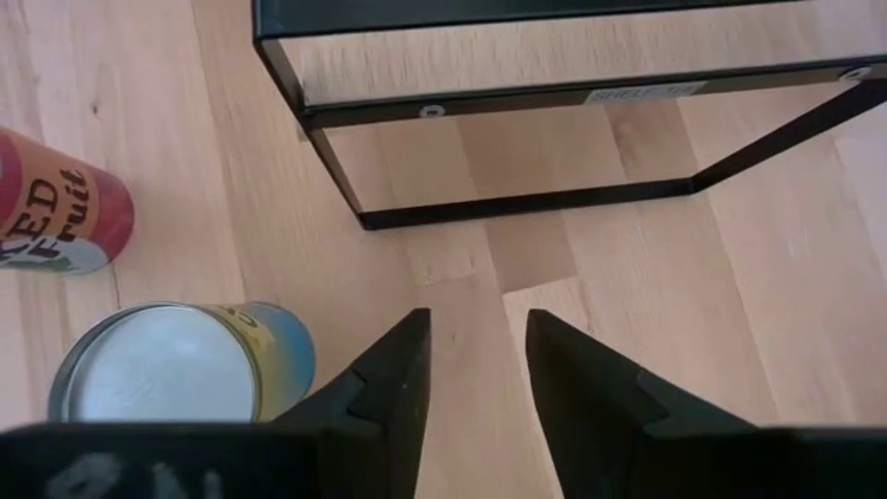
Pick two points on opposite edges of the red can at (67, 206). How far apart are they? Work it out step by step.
Real size ≈ 6.1 cm
Edges: (67, 155), (67, 273)
Size in the image = 273 - 155 = 118 px
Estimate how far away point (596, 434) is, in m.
0.073
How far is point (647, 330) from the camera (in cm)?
26.3
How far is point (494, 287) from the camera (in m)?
0.261
